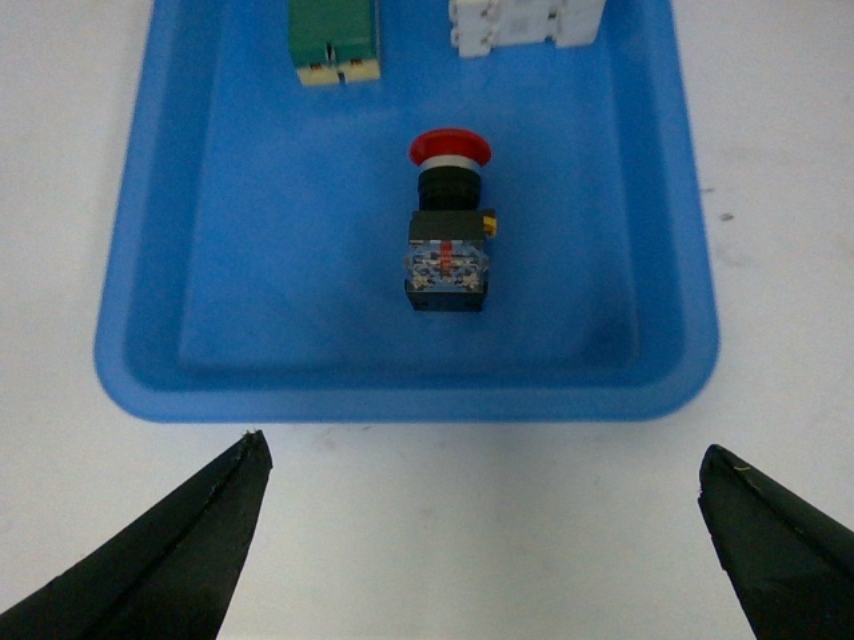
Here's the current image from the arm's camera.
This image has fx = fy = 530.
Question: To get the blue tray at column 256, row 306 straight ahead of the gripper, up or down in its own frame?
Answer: down

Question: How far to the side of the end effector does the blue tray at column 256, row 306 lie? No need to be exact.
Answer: 9 centimeters to the left

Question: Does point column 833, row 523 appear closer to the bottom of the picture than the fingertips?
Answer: yes

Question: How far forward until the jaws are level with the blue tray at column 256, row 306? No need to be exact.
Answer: 16 centimeters

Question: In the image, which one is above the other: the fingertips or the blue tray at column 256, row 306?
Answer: the blue tray at column 256, row 306

